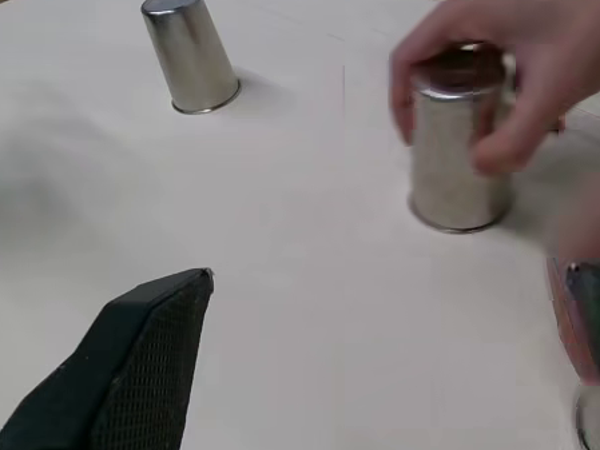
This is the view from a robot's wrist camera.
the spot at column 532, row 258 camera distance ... 251 mm
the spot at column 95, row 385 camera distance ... 63 mm
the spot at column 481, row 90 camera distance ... 226 mm
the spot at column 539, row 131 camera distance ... 208 mm
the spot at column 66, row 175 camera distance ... 389 mm
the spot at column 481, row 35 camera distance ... 225 mm
